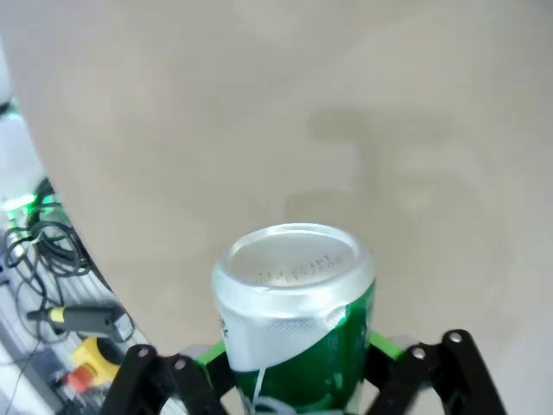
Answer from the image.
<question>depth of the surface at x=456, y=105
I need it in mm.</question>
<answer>147 millimetres.</answer>
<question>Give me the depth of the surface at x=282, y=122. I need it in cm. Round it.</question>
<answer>17 centimetres.</answer>
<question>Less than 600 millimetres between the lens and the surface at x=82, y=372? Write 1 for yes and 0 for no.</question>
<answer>1</answer>
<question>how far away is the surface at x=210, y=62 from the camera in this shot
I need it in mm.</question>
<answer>175 millimetres.</answer>
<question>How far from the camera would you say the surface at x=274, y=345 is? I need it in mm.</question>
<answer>81 millimetres.</answer>
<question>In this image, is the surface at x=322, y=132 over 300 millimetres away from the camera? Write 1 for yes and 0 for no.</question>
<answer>0</answer>
